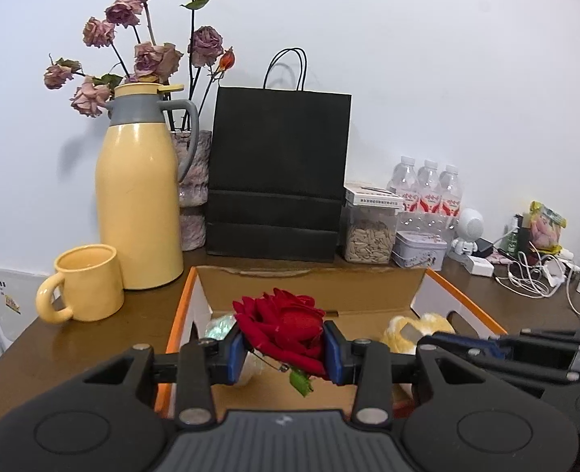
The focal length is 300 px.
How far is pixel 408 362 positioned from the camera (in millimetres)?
94

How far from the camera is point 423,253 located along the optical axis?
58.0cm

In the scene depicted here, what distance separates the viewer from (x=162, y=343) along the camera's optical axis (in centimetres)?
31.2

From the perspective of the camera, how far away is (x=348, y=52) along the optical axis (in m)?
0.580

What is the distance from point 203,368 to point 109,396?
30mm

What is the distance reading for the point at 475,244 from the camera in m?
0.681

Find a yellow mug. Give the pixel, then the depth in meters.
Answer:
[88,282], 0.311 meters

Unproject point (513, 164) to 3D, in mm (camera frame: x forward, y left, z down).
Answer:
(662, -631, -215)

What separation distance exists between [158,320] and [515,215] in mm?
915

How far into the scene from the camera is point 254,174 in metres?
0.550

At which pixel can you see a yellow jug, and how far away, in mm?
(139, 203), 390 mm

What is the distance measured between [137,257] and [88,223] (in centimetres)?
40.5

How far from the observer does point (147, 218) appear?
1.320 ft

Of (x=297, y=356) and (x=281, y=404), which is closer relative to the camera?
(x=297, y=356)

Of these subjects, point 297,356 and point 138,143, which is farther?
point 138,143

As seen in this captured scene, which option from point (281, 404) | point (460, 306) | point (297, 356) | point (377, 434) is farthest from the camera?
point (460, 306)

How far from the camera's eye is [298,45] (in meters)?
0.573

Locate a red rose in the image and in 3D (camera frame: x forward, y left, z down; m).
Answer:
(284, 325), at (0.125, 0.002, 0.038)

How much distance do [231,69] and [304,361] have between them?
2.102 feet

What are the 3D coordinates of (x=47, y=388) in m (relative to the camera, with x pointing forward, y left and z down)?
(0.203, 0.250, 0.151)

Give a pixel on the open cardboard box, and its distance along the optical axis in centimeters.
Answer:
(309, 276), 38.3 centimeters

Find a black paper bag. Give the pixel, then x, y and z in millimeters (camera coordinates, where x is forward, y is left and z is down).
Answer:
(278,175), at (551, 21, -112)
